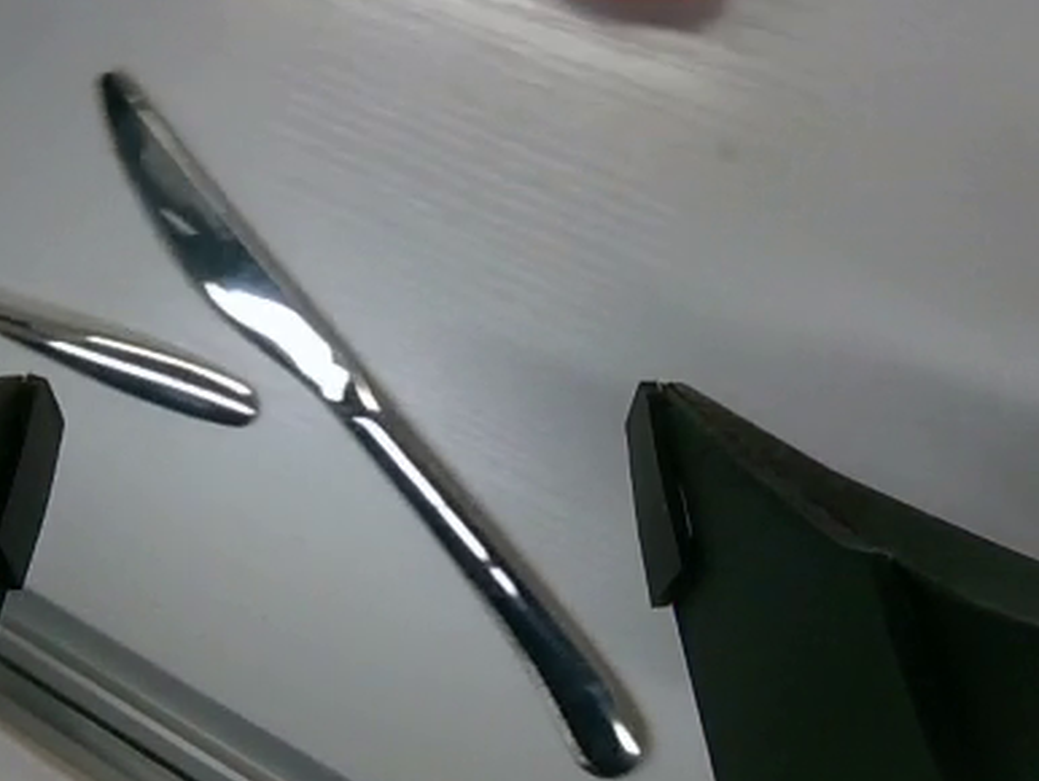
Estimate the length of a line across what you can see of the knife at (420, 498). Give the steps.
Real size ≈ 21.9 cm
Edge pixels: (103, 104), (633, 762)
Size in the image = √((633 - 103)² + (762 - 104)²) = 845 px
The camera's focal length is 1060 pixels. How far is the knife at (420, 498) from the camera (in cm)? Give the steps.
Distance = focal length × real size / size in the image = 1060 × 21.9 / 845 = 27.5 cm
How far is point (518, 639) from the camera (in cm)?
26.3
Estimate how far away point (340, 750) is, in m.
0.292
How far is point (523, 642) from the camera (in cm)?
26.2
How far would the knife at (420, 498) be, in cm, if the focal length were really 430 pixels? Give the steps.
Distance = focal length × real size / size in the image = 430 × 21.9 / 845 = 11.1 cm
